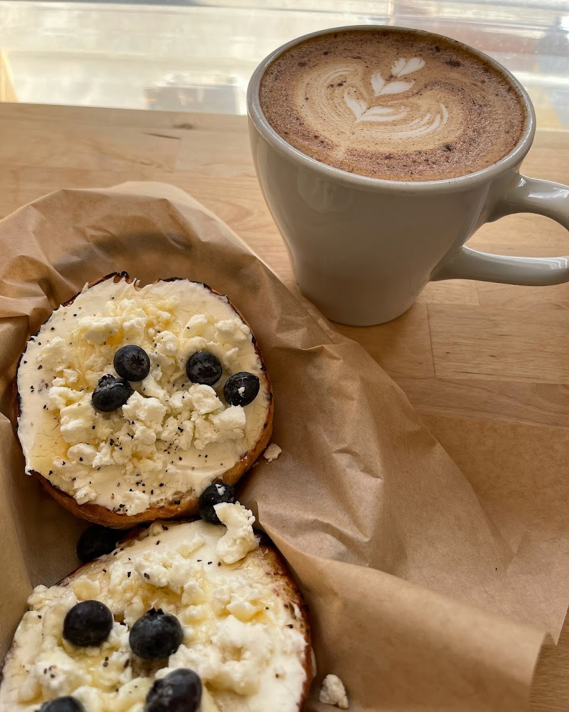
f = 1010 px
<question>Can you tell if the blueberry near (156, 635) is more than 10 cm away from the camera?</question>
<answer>Yes</answer>
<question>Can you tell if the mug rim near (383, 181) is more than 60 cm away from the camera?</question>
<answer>No</answer>
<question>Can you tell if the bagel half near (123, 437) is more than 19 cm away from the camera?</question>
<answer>Yes</answer>
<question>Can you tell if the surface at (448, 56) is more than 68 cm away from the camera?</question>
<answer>No</answer>
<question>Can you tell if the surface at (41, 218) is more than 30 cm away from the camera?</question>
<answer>Yes</answer>
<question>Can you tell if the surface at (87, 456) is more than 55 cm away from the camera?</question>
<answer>No</answer>
